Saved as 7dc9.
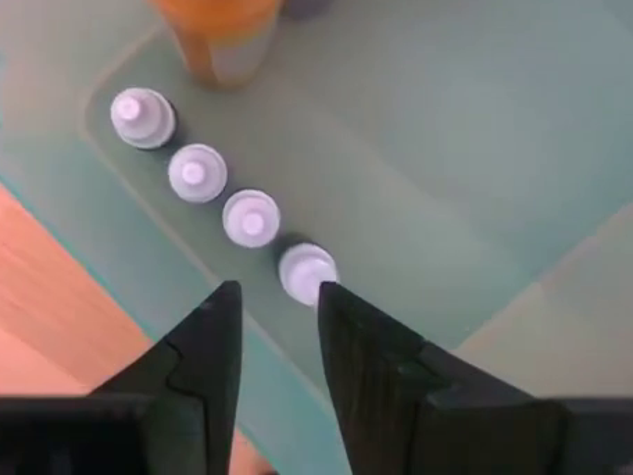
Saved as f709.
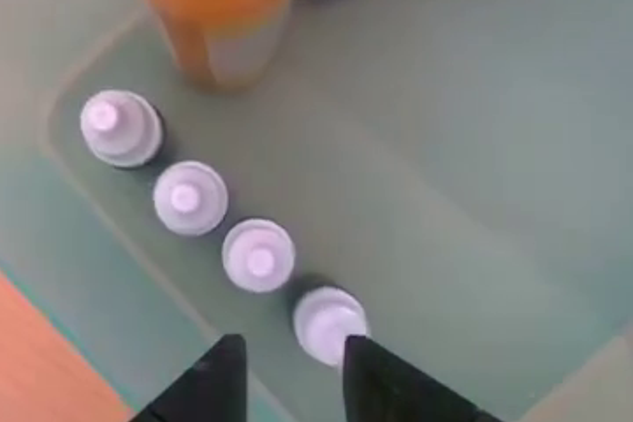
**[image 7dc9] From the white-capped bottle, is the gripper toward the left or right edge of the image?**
right

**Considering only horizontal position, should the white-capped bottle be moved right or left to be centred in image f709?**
right

